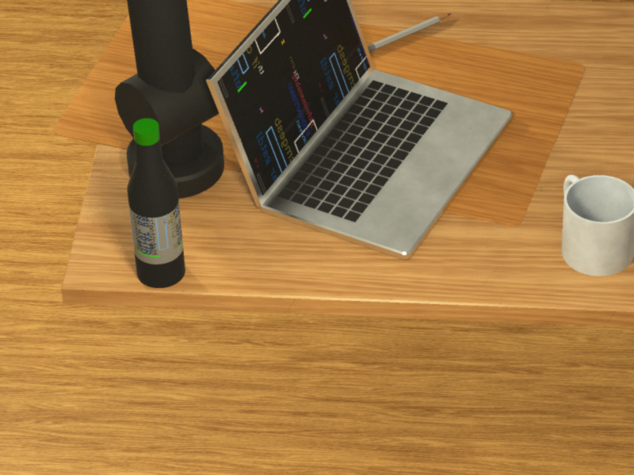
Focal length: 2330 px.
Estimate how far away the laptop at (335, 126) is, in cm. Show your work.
True span ~ 33.4 cm
Edges: (231, 53), (448, 205)
Span in the image = sqrt((448 - 231)**2 + (205 - 53)**2) = 265 px
Distance = focal length * true span / span in the image = 2330 * 33.4 / 265 = 293.7 cm
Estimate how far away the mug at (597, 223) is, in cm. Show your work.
True span ~ 12.3 cm
Edges: (597, 175), (597, 275)
Span in the image = 275 - 175 = 100 px
Distance = focal length * true span / span in the image = 2330 * 12.3 / 100 = 286.6 cm
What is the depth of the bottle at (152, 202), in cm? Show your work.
True span ~ 5.8 cm
Edges: (129, 205), (178, 200)
Span in the image = sqrt((178 - 129)**2 + (205 - 200)**2) = 49 px
Distance = focal length * true span / span in the image = 2330 * 5.8 / 49 = 275.8 cm
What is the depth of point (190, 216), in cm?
293.5
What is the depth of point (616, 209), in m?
2.862
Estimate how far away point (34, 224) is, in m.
4.122
